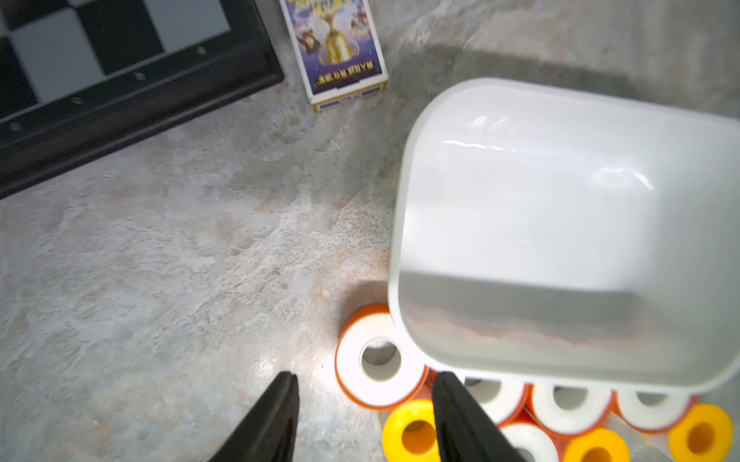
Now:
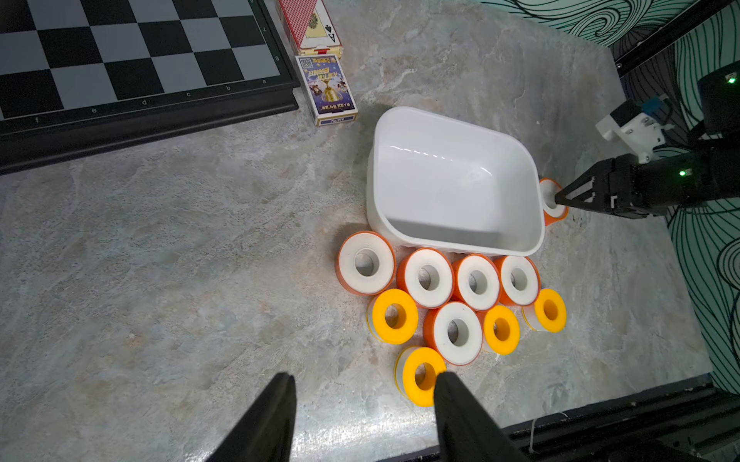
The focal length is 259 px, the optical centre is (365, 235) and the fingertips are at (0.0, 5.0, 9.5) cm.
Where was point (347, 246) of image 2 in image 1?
[353, 334]
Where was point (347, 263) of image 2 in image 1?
[349, 363]
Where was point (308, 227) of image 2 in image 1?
[299, 289]
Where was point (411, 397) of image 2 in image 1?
out of view
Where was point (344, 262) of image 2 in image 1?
[344, 361]
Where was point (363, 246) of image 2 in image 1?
[377, 336]
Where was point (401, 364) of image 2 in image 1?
out of view
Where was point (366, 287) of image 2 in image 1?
[375, 398]
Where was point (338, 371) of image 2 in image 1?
out of view
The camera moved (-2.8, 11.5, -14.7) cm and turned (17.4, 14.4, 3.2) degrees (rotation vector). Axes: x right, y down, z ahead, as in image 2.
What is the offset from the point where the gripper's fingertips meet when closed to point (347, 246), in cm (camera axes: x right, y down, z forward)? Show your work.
Same point in image 1: (353, 334)
Lens distortion: small
Corrected for the turn = (353, 334) rotated by (-17.4, -14.4, -3.2) degrees = (285, 451)
Shift in y = 451 - 246 = 205 px
Pixels from centre = 451 - 235 = 216 px
Depth = (focal length * move down - pixels from centre * move ahead) / shift = (259 * 11.5 - 216 * (-14.7)) / 205 = (2978.5 - (-3175.2)) / 205 = 6153.7 / 205 = 30.0 cm
Right of the camera = (x - centre x) * depth / focal length = (347 - 365) * 30.0 / 259 = -2.1 cm
Down from the camera = (y - centre y) * depth / focal length = (246 - 235) * 30.0 / 259 = 1.3 cm
From the fingertips = (right, down, depth) - fingertips = (-2.1, 1.3, 30.0) - (0.0, 5.0, 9.5) = (-2.1, -3.7, 20.5) cm
Between the fingers? no
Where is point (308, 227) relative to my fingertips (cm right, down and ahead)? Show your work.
Same point in image 1: (299, 289)
Lens distortion: small
Corrected for the turn = (299, 289) rotated by (-17.4, -14.4, -3.2) degrees = (215, 399)
Shift in y = 399 - 227 = 172 px
Pixels from centre = 399 - 235 = 164 px
Depth = (focal length * move down - pixels from centre * move ahead) / shift = (259 * 11.5 - 164 * (-14.7)) / 172 = (2978.5 - (-2410.8)) / 172 = 5389.3 / 172 = 31.3 cm
Right of the camera = (x - centre x) * depth / focal length = (308 - 365) * 31.3 / 259 = -6.9 cm
Down from the camera = (y - centre y) * depth / focal length = (227 - 235) * 31.3 / 259 = -1.0 cm
From the fingertips = (right, down, depth) - fingertips = (-6.9, -1.0, 31.3) - (0.0, 5.0, 9.5) = (-6.9, -6.0, 21.8) cm
Between the fingers? no
